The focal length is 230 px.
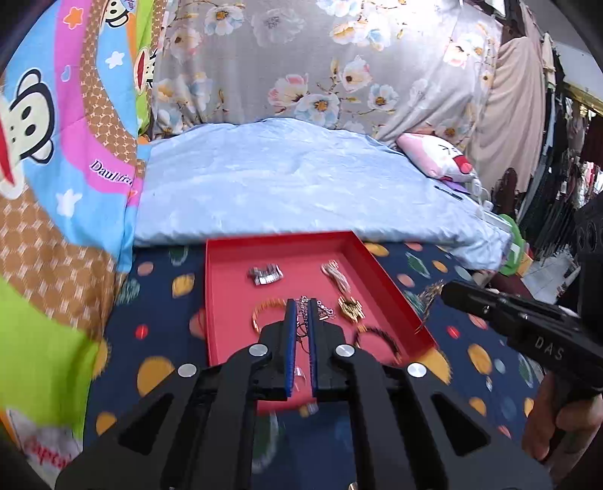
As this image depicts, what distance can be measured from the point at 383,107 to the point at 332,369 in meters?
1.252

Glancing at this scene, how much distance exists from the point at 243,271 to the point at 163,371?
18.9cm

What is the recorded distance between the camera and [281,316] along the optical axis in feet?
0.946

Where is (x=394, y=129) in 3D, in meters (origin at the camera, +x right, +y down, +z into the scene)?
(0.490, -0.615, 1.053)

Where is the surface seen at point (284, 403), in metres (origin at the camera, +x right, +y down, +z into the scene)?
(-0.018, 0.163, 0.196)

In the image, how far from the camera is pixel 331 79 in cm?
86.6

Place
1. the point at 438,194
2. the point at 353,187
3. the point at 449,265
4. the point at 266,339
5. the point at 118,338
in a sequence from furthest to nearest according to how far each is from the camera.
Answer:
the point at 438,194 > the point at 353,187 > the point at 449,265 > the point at 118,338 > the point at 266,339

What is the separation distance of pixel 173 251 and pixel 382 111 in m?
1.150

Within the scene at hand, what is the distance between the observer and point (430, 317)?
1.035ft

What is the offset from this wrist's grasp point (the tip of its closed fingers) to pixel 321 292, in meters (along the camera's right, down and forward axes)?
(0.029, 0.035, 0.202)

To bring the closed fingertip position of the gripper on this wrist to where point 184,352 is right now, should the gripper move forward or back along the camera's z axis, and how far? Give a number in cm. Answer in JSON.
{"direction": "forward", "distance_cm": 9.1}

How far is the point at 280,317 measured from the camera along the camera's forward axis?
0.287 m

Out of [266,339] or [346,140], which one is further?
[346,140]

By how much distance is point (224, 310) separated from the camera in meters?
0.280

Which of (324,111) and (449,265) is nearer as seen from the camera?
(449,265)

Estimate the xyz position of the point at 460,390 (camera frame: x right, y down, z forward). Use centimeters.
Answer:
(21.3, 19.6, 20.9)

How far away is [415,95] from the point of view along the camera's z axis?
92.0cm

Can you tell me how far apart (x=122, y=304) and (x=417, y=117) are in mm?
1373

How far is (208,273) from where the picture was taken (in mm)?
287

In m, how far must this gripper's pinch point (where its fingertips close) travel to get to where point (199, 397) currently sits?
0.081

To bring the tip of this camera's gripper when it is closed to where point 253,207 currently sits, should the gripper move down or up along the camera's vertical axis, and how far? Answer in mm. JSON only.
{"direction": "up", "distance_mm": 106}

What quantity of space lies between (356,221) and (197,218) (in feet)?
0.980

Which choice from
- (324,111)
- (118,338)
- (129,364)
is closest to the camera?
(129,364)

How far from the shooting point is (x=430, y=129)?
102.8cm

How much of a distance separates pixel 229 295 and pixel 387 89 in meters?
1.170

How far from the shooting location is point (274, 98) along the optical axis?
911 millimetres

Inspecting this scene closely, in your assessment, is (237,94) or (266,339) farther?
(237,94)
